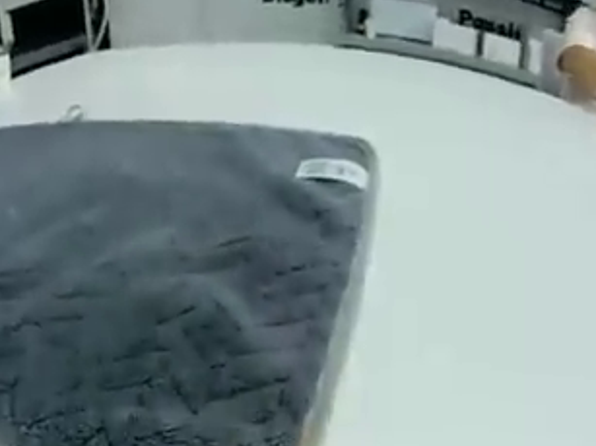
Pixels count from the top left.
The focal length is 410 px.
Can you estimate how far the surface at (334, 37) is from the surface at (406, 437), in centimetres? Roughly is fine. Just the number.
285

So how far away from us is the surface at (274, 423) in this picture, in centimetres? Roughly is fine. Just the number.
12

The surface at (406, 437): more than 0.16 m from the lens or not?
no

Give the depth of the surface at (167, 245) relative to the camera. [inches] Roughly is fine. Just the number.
8

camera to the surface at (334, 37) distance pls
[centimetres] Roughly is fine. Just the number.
262

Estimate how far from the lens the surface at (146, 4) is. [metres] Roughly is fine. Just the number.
2.51

